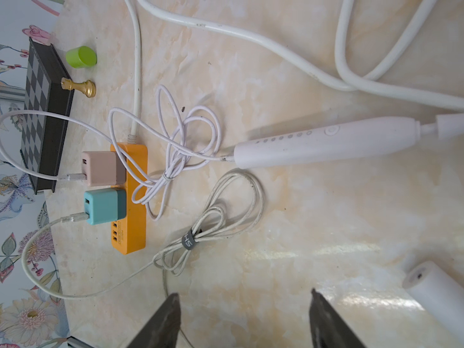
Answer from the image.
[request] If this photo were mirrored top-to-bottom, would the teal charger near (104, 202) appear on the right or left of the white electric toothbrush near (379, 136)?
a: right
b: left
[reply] b
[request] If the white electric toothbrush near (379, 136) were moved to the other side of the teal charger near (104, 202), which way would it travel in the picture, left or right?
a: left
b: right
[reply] a
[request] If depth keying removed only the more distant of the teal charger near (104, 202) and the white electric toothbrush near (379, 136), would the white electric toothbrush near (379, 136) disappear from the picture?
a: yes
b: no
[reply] b
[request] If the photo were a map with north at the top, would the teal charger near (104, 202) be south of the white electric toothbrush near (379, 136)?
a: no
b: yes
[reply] b
